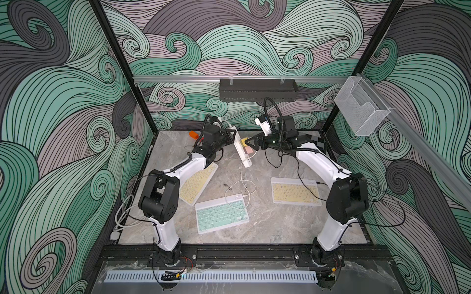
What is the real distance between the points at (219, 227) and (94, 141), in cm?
65.0
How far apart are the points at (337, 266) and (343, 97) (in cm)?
82.6
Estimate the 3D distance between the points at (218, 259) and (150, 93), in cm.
95.2
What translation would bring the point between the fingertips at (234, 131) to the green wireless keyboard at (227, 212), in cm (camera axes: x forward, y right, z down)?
-2.5, -3.5, 39.8
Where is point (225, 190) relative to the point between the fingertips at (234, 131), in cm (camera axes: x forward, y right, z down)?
3.9, -4.4, 30.9
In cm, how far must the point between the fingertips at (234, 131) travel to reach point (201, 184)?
32.2
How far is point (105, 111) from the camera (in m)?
0.79
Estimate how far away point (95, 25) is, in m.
0.74
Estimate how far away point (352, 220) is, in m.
0.52
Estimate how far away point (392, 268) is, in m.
0.72
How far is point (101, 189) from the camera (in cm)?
77.2
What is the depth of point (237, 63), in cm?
91.6
